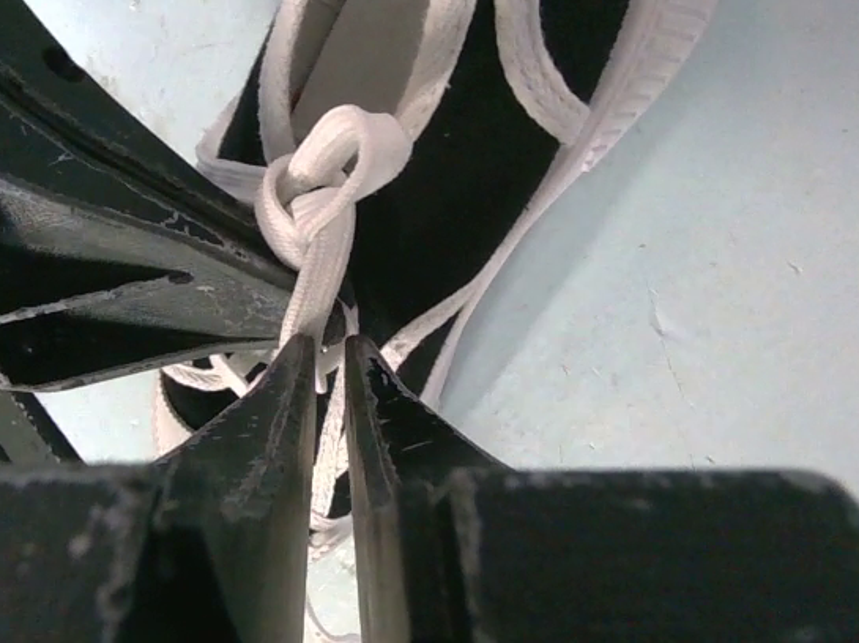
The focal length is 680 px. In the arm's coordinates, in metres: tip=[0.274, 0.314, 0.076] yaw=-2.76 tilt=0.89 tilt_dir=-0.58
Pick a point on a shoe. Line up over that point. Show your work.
Shoe: at (513, 37)
Spot straight below the gripper: (327, 347)
Gap right in the picture ≈ 0.041 m
Gap up in the picture ≈ 0.061 m
Picture right, in the arm's axes = (cos(yaw), sin(yaw)) = (cos(-2.76), sin(-2.76)) = (-0.928, -0.372)
Picture up, in the arm's axes = (-sin(yaw), cos(yaw)) = (0.372, -0.928)
Move = gap right × picture right + gap up × picture up = 0.041 × (-0.928, -0.372) + 0.061 × (0.372, -0.928) = (-0.015, -0.072) m
Goal = tip + move = (0.274, 0.314) + (-0.015, -0.072) = (0.259, 0.242) m
Distance to move = √((-0.015)² + (-0.072)²) = 0.074 m
Lined up already (within 0.02 m)? 0.074 ≥ 0.02, so no
